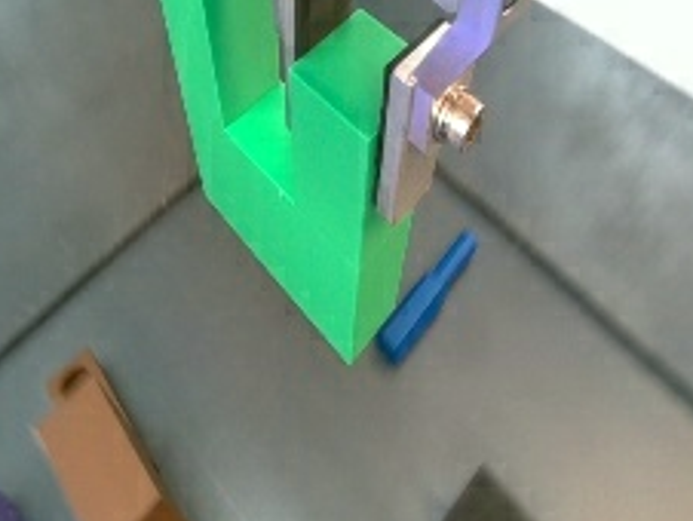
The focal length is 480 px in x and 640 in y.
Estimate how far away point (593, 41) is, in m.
0.335
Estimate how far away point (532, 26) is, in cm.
35.6
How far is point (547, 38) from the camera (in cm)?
35.2
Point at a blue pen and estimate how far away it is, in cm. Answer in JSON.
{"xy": [424, 304], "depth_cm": 34.0}
